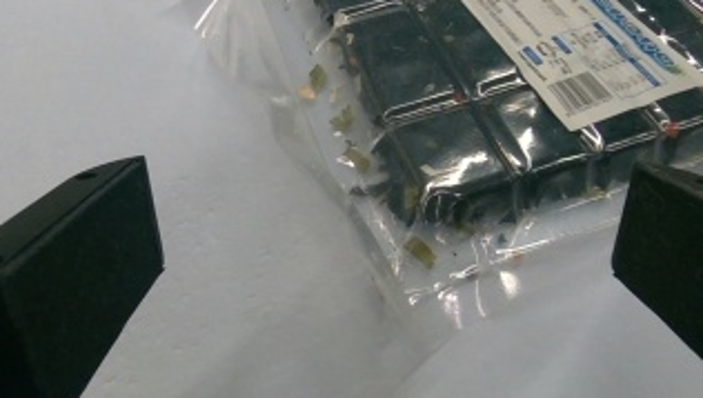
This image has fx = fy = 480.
### how much behind point (54, 256) is point (296, 236)
Round it.
8 cm

### Range to point (590, 161)? Round it.
14 cm

### How far back from the lens is point (481, 70)? Round it.
16 cm

### Q: distance between point (30, 274) and point (590, 161)? Round it.
14 cm

